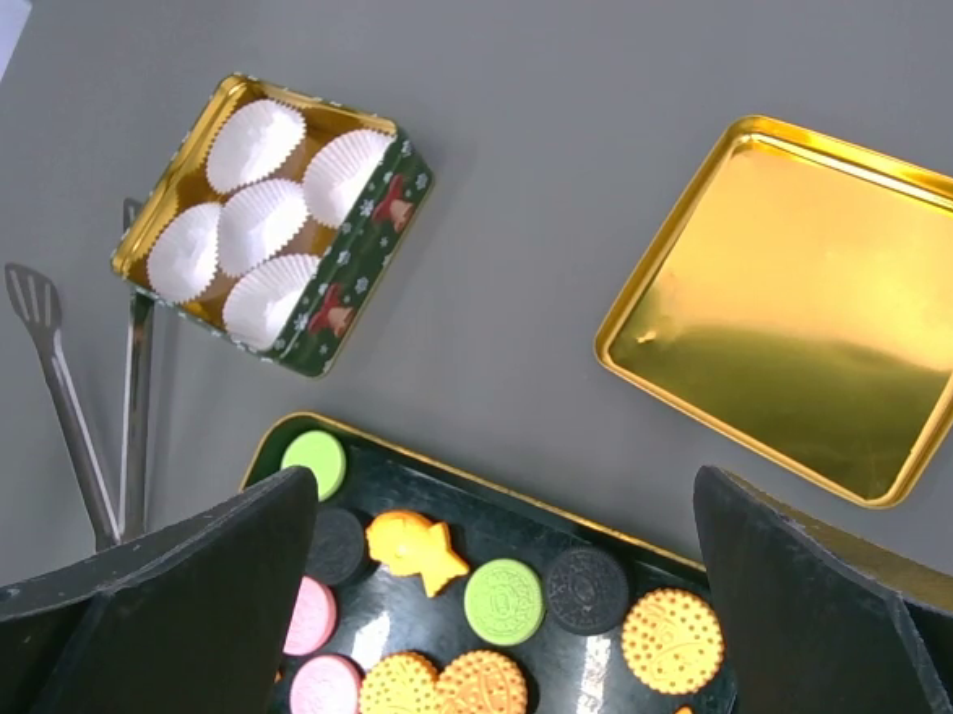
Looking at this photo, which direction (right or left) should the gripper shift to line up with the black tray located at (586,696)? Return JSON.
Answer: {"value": "right"}
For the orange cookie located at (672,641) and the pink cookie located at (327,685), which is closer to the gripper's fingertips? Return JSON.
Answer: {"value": "orange cookie"}
